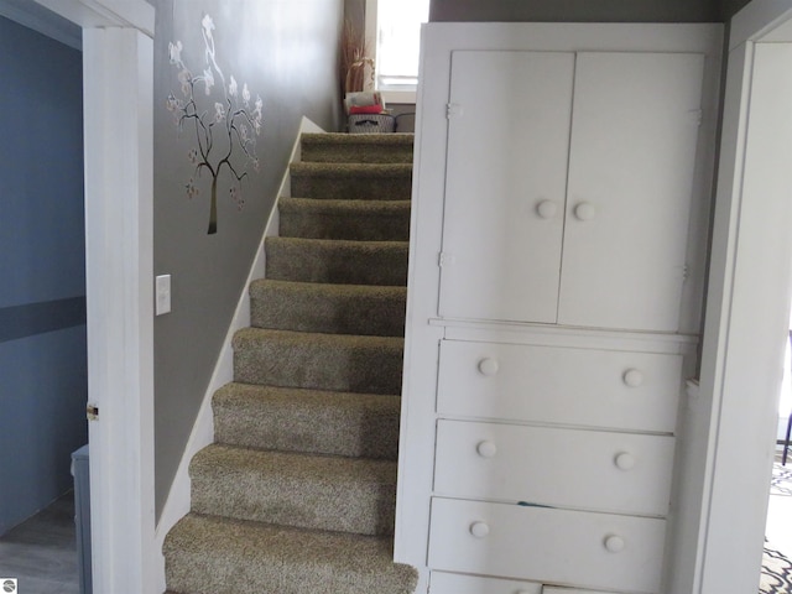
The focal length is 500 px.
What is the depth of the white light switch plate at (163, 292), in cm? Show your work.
Opposite edges: (162, 274), (163, 314)
Real span ≈ 12.0 cm
Span in pixels = √((163 − 162)² + (314 − 274)²) = 40 px
Distance from the camera = focal length × real span / span in pixels = 500 × 12.0 / 40 = 150.0 cm
